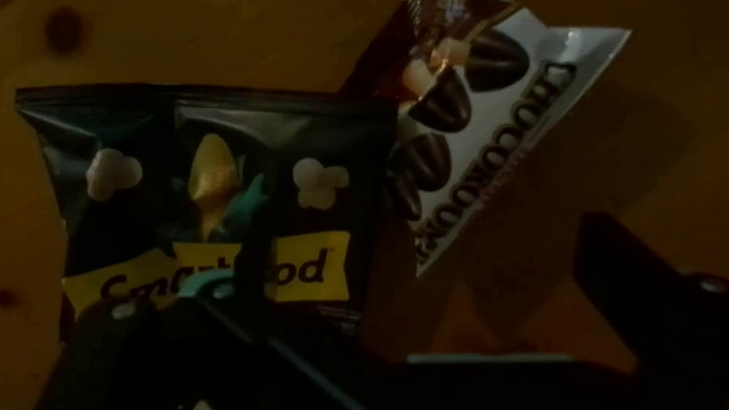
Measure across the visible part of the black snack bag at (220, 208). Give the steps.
True span ≈ 10.7 cm
Opposite edges: (59, 211), (377, 206)
Span in pixels = sqrt((377 - 59)^2 + (211 - 206)^2) = 318 px
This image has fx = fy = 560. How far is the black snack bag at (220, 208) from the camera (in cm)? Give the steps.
Depth = focal length * true span / span in pixels = 560 * 10.7 / 318 = 18.8 cm
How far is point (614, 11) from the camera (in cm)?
20.0
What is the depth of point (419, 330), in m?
0.232
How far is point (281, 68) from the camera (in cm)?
21.7
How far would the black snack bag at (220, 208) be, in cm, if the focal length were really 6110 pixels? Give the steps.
Depth = focal length * true span / span in pixels = 6110 * 10.7 / 318 = 205.6 cm
